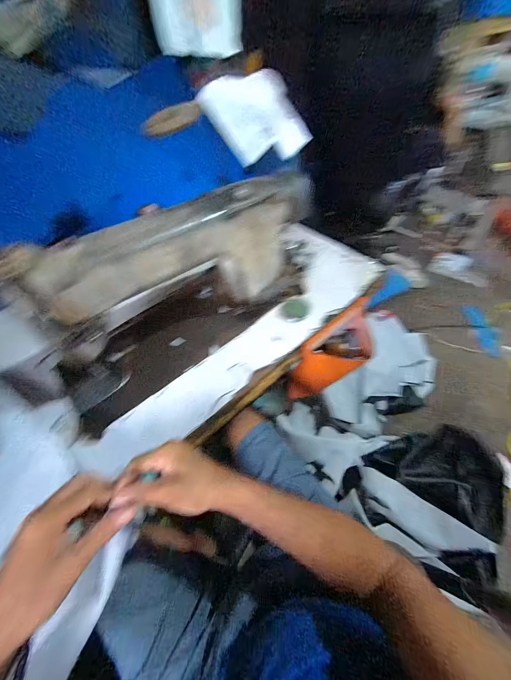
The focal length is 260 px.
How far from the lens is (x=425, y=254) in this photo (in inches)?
74.98

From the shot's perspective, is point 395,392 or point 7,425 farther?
point 395,392

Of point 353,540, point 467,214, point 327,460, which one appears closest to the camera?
point 353,540

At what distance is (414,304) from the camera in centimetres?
195.6

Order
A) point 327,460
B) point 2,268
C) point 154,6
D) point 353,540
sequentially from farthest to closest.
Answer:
point 327,460
point 154,6
point 353,540
point 2,268

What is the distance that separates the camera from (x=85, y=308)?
328mm

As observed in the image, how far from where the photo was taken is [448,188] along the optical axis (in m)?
1.852

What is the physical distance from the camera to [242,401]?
0.443 meters

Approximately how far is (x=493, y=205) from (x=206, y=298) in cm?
214.1

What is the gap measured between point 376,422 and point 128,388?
3.126 ft

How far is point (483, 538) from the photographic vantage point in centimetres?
77.6

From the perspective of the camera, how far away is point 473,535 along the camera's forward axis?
0.776 metres

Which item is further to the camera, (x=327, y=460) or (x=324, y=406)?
(x=324, y=406)

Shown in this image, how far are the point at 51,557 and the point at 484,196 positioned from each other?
251.0 centimetres

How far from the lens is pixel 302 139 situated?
62.4 centimetres

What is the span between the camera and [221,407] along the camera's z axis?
41.5 cm

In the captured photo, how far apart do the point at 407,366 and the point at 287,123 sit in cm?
101.7

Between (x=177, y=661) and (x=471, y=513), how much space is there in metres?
0.876

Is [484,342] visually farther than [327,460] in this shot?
Yes

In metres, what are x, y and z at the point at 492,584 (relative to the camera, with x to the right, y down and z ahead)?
(0.679, 0.700, 0.744)

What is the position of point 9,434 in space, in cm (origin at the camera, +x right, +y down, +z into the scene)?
(-37.0, 14.2, 39.2)

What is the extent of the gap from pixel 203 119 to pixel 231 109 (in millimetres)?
66

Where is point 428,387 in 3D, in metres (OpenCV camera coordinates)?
(0.755, 0.206, 1.139)
